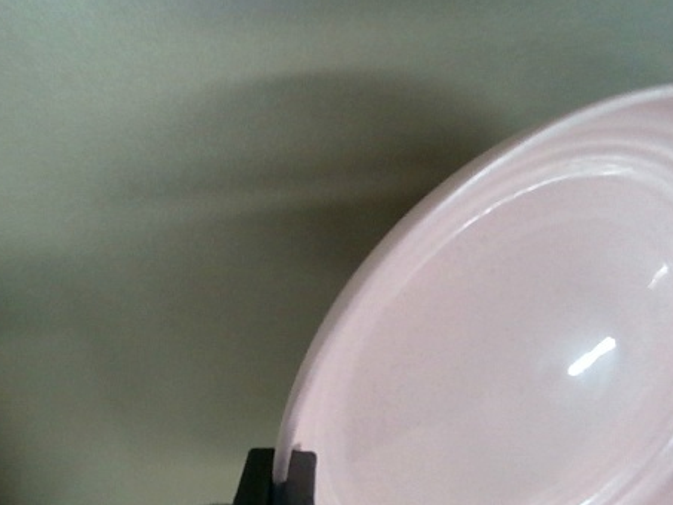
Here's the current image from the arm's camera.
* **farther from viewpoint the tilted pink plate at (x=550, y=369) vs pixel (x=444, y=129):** Pixel (x=444, y=129).
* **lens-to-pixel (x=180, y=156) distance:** 236 millimeters.
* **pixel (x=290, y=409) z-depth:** 144 millimeters.
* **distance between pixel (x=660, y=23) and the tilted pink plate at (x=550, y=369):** 150 millimeters.
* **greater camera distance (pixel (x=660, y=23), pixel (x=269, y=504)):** Pixel (x=660, y=23).
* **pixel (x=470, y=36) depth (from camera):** 230 millimeters.
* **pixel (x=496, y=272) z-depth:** 168 millimeters.
